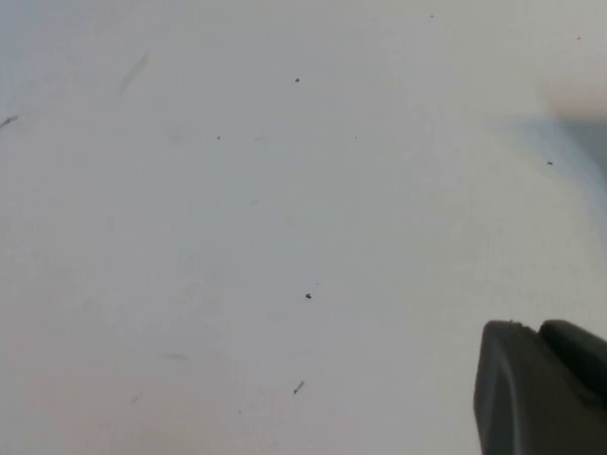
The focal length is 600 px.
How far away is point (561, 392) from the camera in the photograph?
8.2 centimetres

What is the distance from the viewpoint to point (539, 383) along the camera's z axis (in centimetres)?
8.4

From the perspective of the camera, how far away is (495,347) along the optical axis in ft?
0.344

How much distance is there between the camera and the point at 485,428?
4.05 inches

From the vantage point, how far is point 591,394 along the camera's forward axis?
0.083 m

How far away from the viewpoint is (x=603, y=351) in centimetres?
9.6

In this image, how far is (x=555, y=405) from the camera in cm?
7.8
